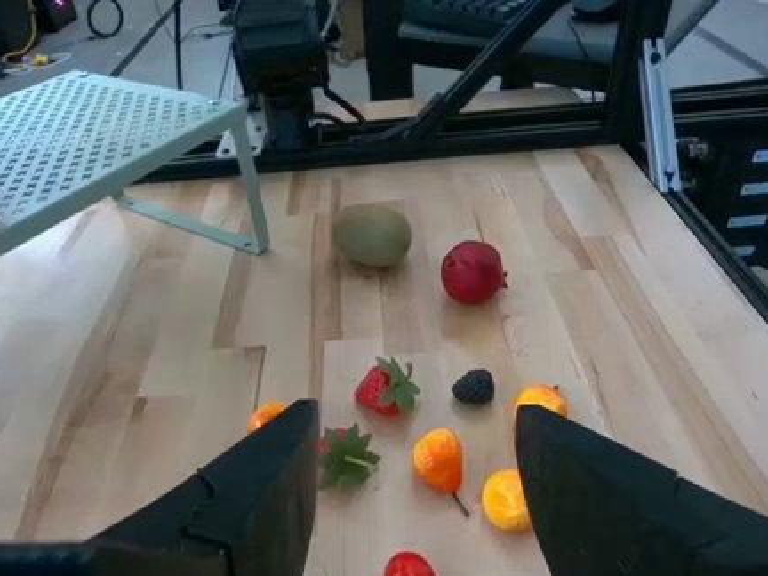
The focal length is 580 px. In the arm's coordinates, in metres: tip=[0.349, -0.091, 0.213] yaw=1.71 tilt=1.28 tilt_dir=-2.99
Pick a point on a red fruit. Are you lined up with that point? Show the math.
Red fruit: at (473, 276)
Where the gripper would land if lowered vertically: below the picture
Offset right in the picture ≈ 0.063 m
Offset up in the picture ≈ 0.285 m
Picture right, in the arm's axes = (cos(yaw), sin(yaw)) = (cos(1.71), sin(1.71)) = (-0.139, 0.990)
Picture up, in the arm's axes = (-sin(yaw), cos(yaw)) = (-0.990, -0.139)
Move = offset right × picture right + offset up × picture up = 0.063 × (-0.139, 0.990) + 0.285 × (-0.990, -0.139) = (-0.291, 0.023) m
New position = tip + move = (0.349, -0.091) + (-0.291, 0.023) = (0.058, -0.068) m
Length of the move = √((-0.291)² + 0.023²) = 0.292 m
Lined up (within 0.02 m)? 0.292 ≥ 0.02, so no
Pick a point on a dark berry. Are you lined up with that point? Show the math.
Dark berry: at (473, 390)
Where the gripper would land if lowered vertically: below the picture
Offset right in the picture ≈ 0.052 m
Offset up in the picture ≈ 0.192 m
Picture right, in the arm's axes = (cos(yaw), sin(yaw)) = (cos(1.71), sin(1.71)) = (-0.139, 0.990)
Picture up, in the arm's axes = (-sin(yaw), cos(yaw)) = (-0.990, -0.139)
Move = offset right × picture right + offset up × picture up = 0.052 × (-0.139, 0.990) + 0.192 × (-0.990, -0.139) = (-0.197, 0.025) m
New position = tip + move = (0.349, -0.091) + (-0.197, 0.025) = (0.152, -0.066) m
Length of the move = √((-0.197)² + 0.025²) = 0.199 m
Lined up (within 0.02 m)? 0.199 ≥ 0.02, so no
